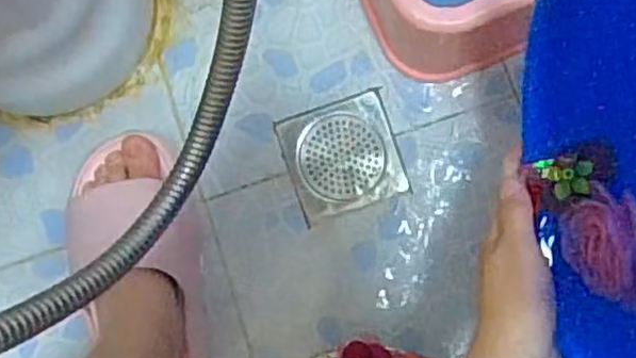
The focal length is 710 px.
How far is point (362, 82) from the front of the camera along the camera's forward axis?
65.0 centimetres

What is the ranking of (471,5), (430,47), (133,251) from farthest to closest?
(430,47), (471,5), (133,251)

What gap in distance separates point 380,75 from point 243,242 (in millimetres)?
197

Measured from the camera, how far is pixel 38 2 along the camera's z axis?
0.674 meters

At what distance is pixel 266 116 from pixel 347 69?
8.6 cm

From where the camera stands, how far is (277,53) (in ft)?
2.181

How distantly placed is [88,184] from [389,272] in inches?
10.97

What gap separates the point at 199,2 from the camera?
673 millimetres

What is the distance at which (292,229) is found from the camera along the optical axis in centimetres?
65.3

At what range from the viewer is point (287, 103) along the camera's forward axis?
0.657 meters

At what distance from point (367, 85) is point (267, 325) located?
0.235 m

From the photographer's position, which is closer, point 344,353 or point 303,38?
point 344,353

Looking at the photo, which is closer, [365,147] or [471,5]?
[471,5]

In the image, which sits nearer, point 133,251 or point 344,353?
point 133,251

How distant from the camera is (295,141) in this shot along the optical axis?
65.5 cm

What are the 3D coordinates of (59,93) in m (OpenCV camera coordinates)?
(-0.252, -0.084, 0.703)

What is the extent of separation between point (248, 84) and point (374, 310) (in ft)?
0.773

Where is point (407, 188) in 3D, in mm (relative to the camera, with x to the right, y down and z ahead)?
(81, 8, 640)

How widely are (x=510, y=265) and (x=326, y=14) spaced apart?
336mm

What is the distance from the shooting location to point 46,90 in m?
0.700

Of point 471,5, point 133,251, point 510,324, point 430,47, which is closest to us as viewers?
point 133,251

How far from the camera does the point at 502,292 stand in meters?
0.411

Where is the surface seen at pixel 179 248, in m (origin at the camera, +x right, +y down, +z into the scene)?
(-0.124, 0.063, 0.648)
